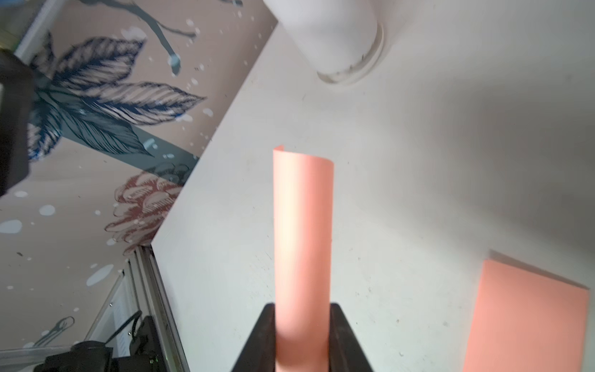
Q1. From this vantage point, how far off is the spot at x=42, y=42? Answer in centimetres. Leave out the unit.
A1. 42.7

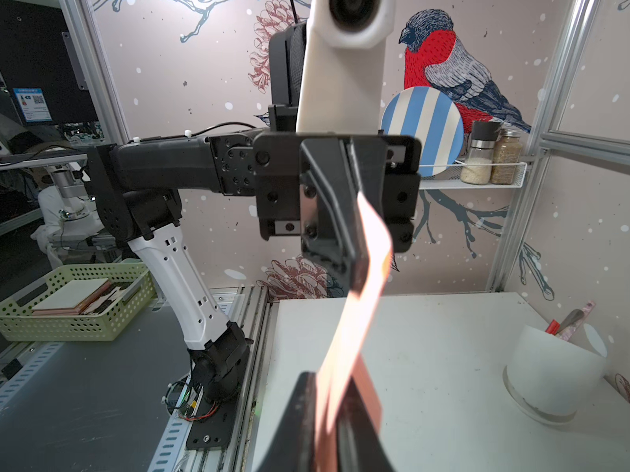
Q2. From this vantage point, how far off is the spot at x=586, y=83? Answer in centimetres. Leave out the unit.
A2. 55.5

